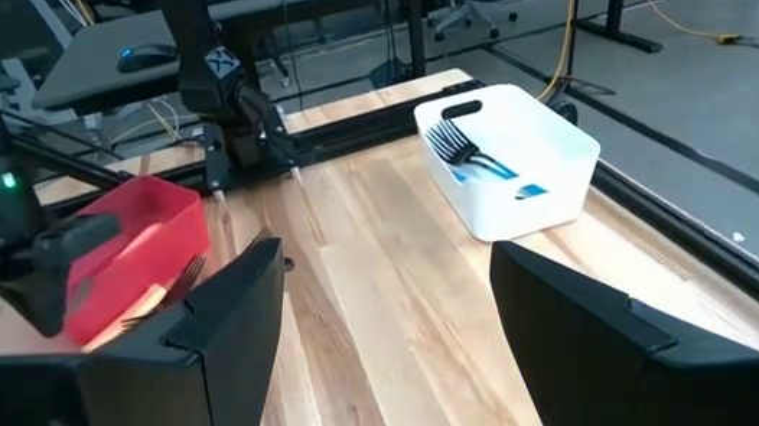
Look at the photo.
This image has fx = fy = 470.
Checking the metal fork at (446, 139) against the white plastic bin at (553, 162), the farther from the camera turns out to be the metal fork.
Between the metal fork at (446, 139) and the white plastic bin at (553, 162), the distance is 13cm.
